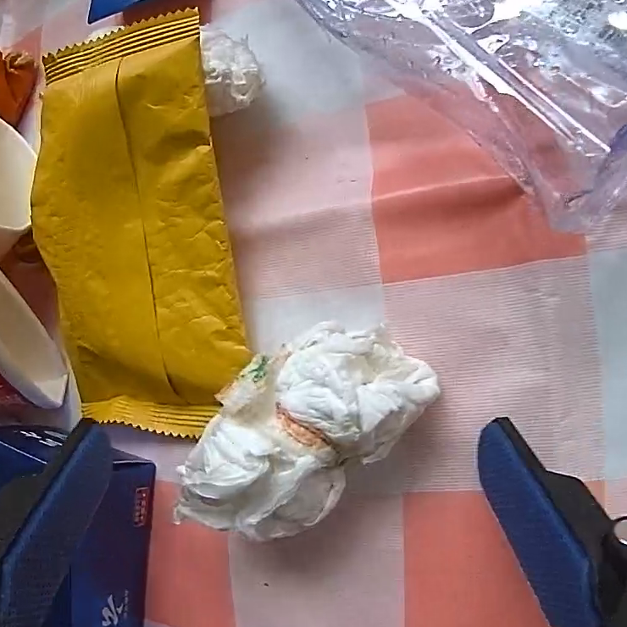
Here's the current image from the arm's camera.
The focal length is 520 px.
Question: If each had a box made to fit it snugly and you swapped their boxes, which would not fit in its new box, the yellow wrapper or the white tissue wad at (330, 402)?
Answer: the yellow wrapper

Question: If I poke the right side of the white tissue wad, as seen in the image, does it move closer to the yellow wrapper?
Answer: yes

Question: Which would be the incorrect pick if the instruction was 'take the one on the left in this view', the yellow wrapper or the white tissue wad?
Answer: the white tissue wad

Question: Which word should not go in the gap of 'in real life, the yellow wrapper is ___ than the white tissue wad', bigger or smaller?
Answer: smaller

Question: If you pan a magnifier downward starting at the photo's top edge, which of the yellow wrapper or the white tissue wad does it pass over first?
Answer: the yellow wrapper

